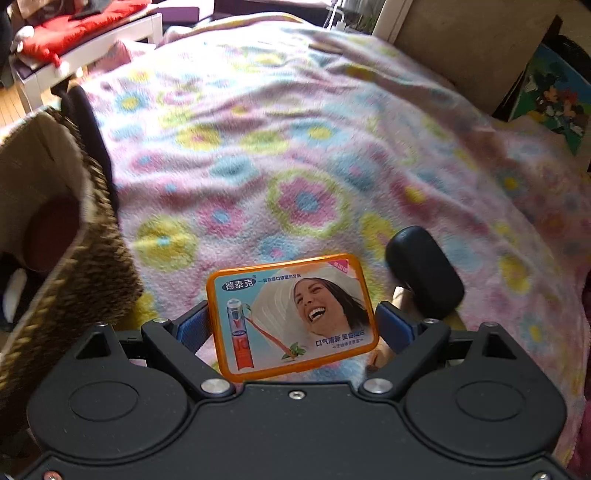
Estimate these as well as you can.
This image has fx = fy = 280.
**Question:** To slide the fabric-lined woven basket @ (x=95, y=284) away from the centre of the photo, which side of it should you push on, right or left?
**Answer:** right

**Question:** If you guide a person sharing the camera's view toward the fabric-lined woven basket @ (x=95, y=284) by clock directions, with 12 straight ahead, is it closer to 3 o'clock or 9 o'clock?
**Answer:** 9 o'clock

